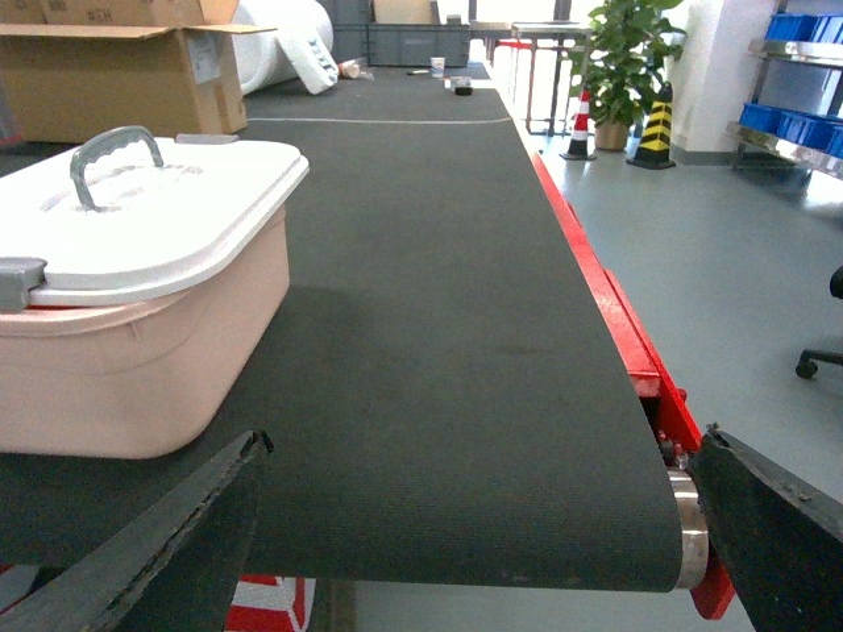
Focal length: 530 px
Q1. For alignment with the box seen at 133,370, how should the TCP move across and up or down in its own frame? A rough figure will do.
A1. The gripper should go 20 centimetres to the left and 12 centimetres down.

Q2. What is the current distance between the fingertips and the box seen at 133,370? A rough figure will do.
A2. My estimate: 30 centimetres.

